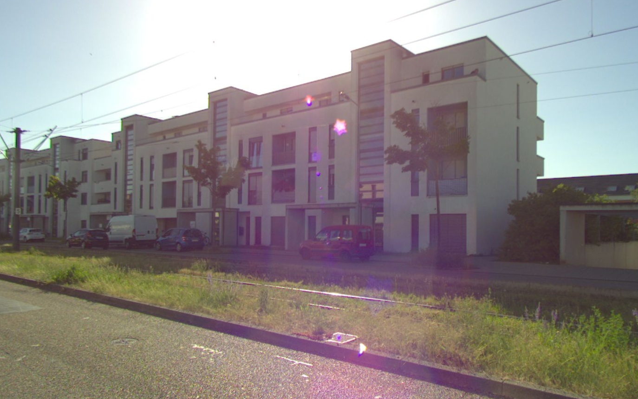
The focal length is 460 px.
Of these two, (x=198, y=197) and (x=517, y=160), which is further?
(x=198, y=197)

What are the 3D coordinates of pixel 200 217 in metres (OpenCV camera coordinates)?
(-10.54, 1.59, 41.41)

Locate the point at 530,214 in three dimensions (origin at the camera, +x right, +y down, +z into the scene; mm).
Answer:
(10576, 730, 23163)

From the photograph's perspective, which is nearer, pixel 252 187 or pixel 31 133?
pixel 31 133

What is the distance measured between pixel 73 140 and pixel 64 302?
61.0 meters

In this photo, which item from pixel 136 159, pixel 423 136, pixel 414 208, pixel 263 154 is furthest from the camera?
pixel 136 159

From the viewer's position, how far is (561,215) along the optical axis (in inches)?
855

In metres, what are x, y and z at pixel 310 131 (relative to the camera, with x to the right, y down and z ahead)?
(-0.57, -4.74, 33.59)

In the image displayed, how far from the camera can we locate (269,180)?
118ft

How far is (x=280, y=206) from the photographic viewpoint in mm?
35090

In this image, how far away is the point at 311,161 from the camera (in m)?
33.8

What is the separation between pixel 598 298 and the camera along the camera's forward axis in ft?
32.9

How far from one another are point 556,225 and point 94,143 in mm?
55357

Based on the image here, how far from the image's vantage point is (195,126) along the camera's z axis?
45.3 meters

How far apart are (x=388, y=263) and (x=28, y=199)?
6416cm

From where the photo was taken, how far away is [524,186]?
32.2 metres

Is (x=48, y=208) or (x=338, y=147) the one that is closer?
(x=338, y=147)

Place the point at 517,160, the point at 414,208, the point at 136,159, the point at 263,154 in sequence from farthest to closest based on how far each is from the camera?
the point at 136,159 > the point at 263,154 > the point at 517,160 > the point at 414,208

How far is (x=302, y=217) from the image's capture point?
1228 inches

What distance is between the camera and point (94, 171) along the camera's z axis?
2326 inches

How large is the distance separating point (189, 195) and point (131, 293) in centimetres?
3538

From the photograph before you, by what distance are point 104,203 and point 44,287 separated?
53.9 metres

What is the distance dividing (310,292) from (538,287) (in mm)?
5828
